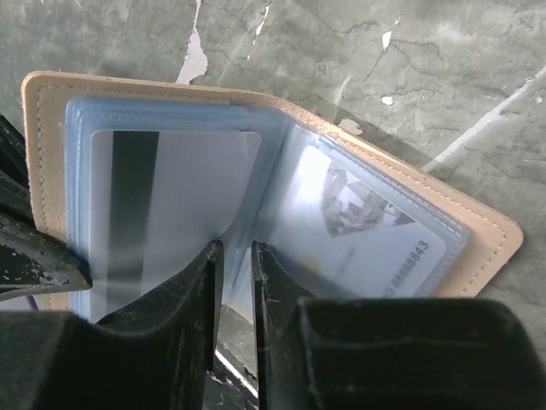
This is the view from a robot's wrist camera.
**Question:** For the log: distance between the spot at <413, 73> and the spot at <124, 175>?
(1) 4.1 centimeters
(2) 1.9 centimeters
(3) 8.8 centimeters
**Answer:** 3

**Question:** i need the depth for the spot at <57, 178>
(1) 4.8 centimeters
(2) 10.4 centimeters
**Answer:** 2

**Question:** From the spot at <78, 172>, how far is the spot at <135, 195>? Answer in cm.
**Answer:** 1.7 centimeters

**Question:** How far back from the lens is the spot at <353, 249>?
(1) 12.1 centimeters
(2) 25.9 centimeters
(3) 8.3 centimeters
(4) 17.7 centimeters
**Answer:** 1

**Question:** Find the distance between the spot at <135, 195> and the camera.
(1) 5.7 centimeters
(2) 10.9 centimeters
(3) 20.9 centimeters
(4) 2.9 centimeters
**Answer:** 2

**Question:** Let me know whether the spot at <78, 172> is farther from the camera than 6.3 centimeters.
(1) Yes
(2) No
**Answer:** 1

